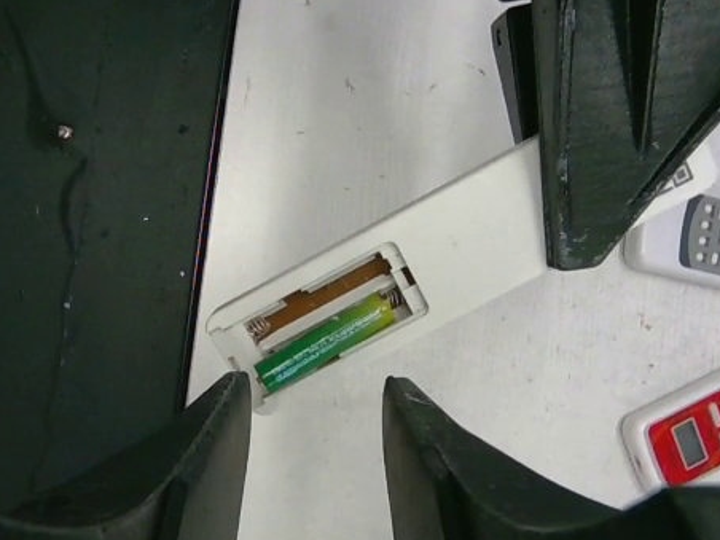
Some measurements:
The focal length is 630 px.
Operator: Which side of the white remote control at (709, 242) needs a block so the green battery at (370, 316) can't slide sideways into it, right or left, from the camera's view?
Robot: Left
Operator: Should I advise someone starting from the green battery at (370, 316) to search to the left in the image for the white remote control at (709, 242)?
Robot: No
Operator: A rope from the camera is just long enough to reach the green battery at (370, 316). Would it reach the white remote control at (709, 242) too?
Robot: No
